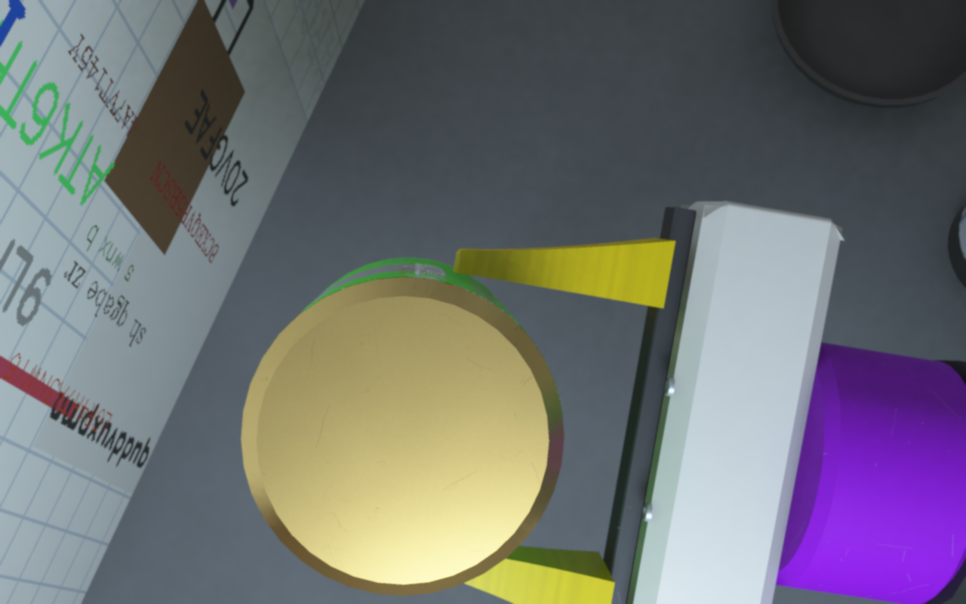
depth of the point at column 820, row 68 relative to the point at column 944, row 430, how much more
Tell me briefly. 27.1 centimetres, approximately.
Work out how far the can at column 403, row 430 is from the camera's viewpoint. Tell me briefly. About 26.7 centimetres.
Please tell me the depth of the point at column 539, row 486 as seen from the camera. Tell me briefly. Around 26.9 centimetres.
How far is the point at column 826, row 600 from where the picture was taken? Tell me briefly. About 50.5 centimetres.
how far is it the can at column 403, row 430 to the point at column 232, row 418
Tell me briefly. Around 28.4 centimetres, point to point.
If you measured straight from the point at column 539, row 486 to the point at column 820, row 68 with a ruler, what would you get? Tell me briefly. Approximately 37.2 centimetres.
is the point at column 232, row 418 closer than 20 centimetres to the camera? Nope
